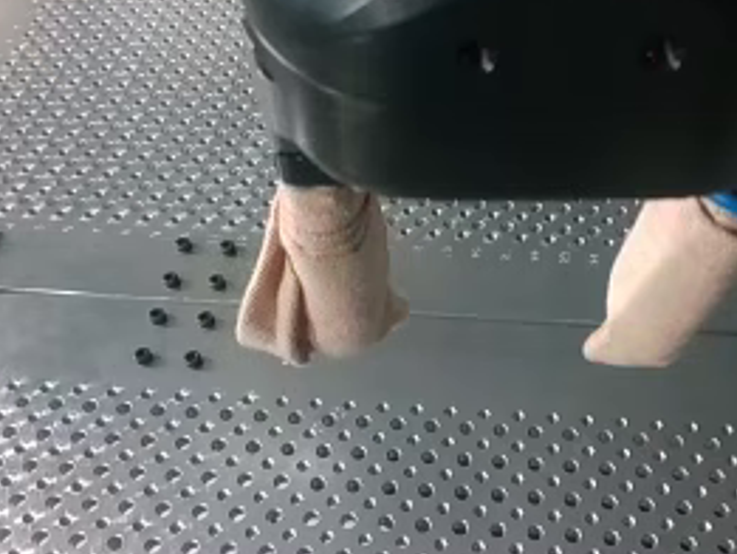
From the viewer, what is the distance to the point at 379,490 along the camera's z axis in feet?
1.55

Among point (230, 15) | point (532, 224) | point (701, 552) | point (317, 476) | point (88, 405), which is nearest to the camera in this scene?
point (701, 552)

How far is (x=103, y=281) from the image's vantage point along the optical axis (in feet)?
1.90

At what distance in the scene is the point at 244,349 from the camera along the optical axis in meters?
0.54

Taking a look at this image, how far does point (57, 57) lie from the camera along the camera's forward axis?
73.6 cm

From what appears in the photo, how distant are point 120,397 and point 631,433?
0.30 meters

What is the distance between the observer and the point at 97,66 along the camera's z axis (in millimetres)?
726

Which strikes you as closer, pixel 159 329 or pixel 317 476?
pixel 317 476

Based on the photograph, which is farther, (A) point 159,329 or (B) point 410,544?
(A) point 159,329

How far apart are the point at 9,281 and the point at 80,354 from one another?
8.3 centimetres

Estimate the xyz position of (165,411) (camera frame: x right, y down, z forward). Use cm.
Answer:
(-11.7, 7.8, 51.4)

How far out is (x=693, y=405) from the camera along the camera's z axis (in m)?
0.49

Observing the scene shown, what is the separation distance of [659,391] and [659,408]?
12mm

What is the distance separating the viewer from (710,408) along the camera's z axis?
19.12 inches

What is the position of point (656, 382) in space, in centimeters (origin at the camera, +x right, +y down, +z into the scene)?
(17.2, 6.3, 49.9)

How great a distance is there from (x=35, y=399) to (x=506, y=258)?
0.990 feet

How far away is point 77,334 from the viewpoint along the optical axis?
1.814 feet

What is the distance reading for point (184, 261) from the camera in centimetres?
58.5

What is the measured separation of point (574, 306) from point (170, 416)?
25.5 centimetres

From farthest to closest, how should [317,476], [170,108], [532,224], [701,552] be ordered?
[170,108], [532,224], [317,476], [701,552]

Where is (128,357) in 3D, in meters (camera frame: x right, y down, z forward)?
(-0.145, 0.049, 0.540)

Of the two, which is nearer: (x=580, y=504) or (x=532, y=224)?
(x=580, y=504)

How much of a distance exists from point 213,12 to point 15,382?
0.38m
